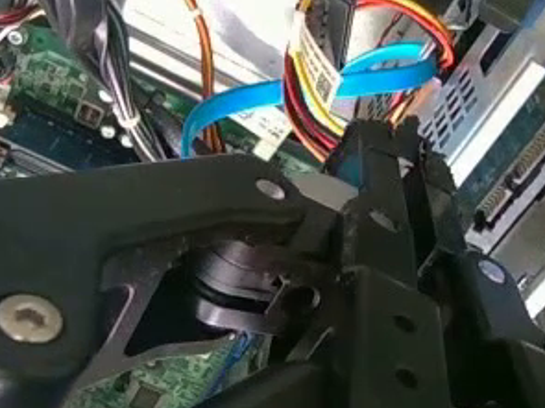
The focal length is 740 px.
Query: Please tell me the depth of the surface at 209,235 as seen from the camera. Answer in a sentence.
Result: Looking through the camera, the surface at 209,235 is about 0.102 m away.
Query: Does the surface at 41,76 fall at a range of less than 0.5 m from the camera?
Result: Yes.
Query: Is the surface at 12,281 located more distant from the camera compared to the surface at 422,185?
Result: No.
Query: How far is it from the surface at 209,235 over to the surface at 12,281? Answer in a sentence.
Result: The segment joining the surface at 209,235 and the surface at 12,281 has a length of 0.032 m.
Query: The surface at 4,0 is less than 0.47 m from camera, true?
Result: Yes.
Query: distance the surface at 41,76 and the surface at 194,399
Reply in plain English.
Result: Straight-line distance, the surface at 41,76 to the surface at 194,399: 0.204 m.
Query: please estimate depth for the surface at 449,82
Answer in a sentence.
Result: The camera's distance to the surface at 449,82 comes out to 0.223 m.
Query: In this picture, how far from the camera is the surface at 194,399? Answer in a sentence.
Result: Relative to the camera, the surface at 194,399 sits at a depth of 0.428 m.
